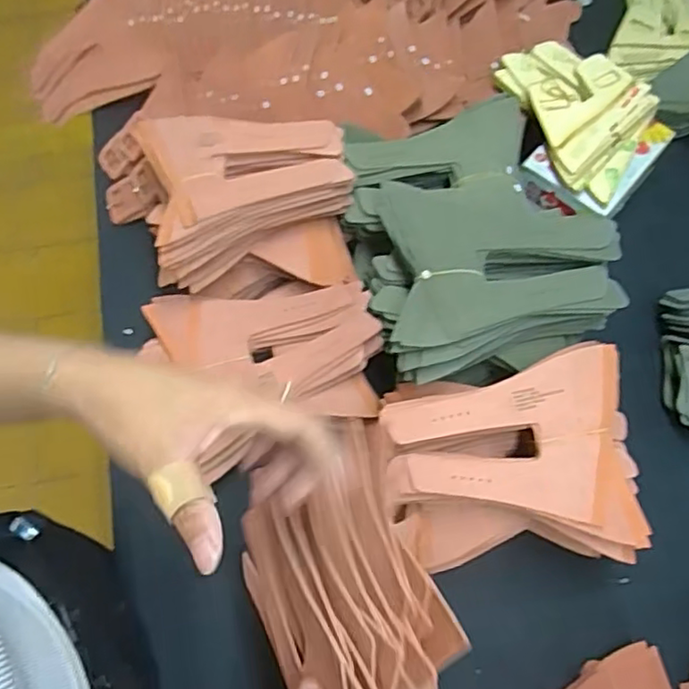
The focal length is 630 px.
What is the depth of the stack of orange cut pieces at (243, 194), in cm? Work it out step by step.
Opposite edges: (153, 176), (353, 176)
Real span: about 19.9 cm
Apparent span = 353 - 153 = 200 px
Depth = focal length * real span / apparent span = 630 * 19.9 / 200 = 62.7 cm
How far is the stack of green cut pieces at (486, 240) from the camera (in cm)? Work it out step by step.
Opposite edges: (486, 101), (486, 382)
Real span: about 27.6 cm
Apparent span = 382 - 101 = 281 px
Depth = focal length * real span / apparent span = 630 * 27.6 / 281 = 61.9 cm
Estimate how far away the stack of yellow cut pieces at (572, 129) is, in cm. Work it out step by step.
Opposite edges: (497, 62), (638, 139)
Real span: about 18.3 cm
Apparent span = sqrt((638 - 497)^2 + (139 - 62)^2) = 161 px
Depth = focal length * real span / apparent span = 630 * 18.3 / 161 = 71.6 cm
